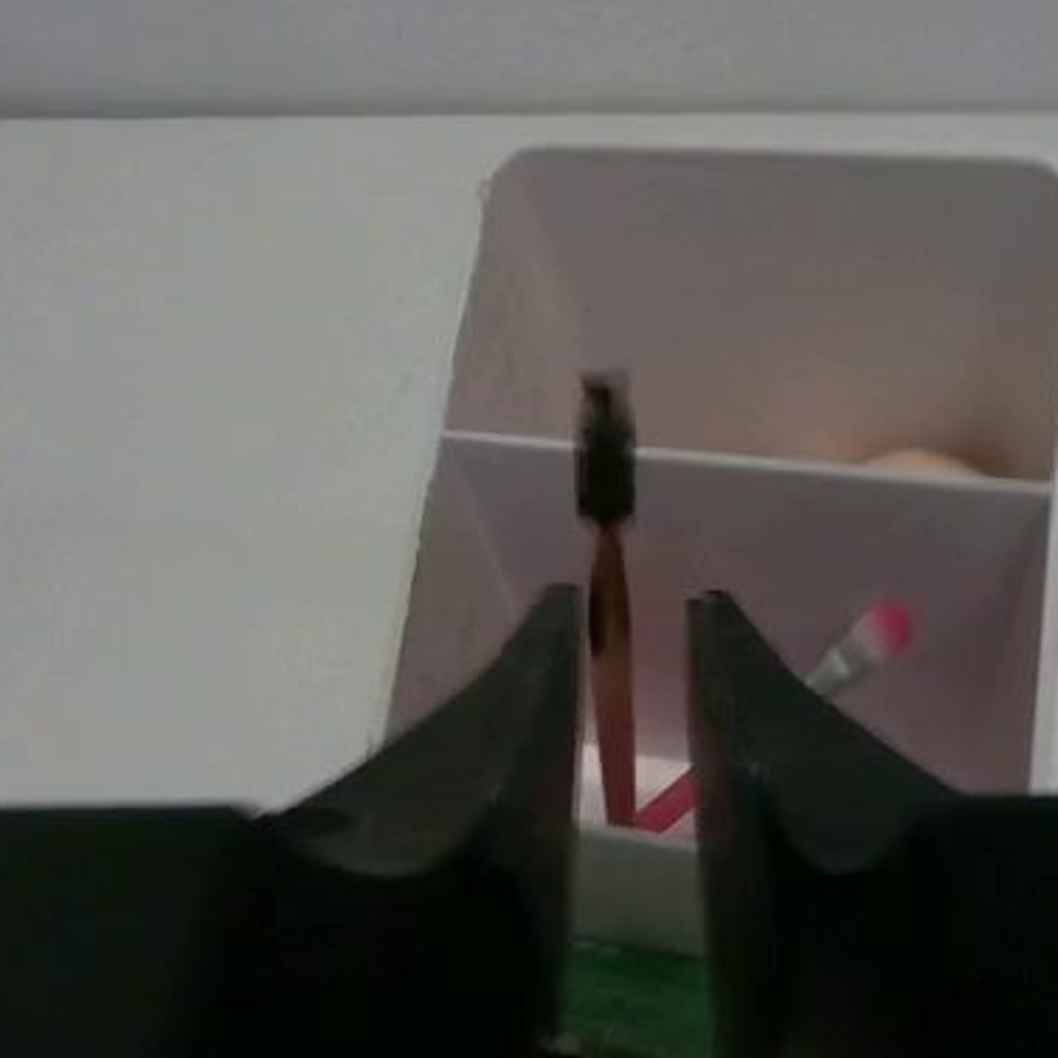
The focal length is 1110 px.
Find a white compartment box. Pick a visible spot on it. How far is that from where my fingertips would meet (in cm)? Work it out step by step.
Where the fingertips would meet: pixel (635, 622), depth ~ 14.9 cm
White compartment box: pixel (808, 319), depth ~ 20.1 cm
Forward = object depth - fingertip depth = 20.1 - 14.9 = 5.2 cm
Right of the fingertips ~ 3.0 cm
Down from the fingertips ~ -4.7 cm
Straight-line distance = sqrt(forward**2 + right**2 + down**2) = sqrt(5.2**2 + 3.0**2 + (-4.7)**2) = 7.6 cm
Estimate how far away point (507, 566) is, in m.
0.194
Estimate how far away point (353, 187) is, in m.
0.419
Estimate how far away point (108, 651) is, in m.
0.296
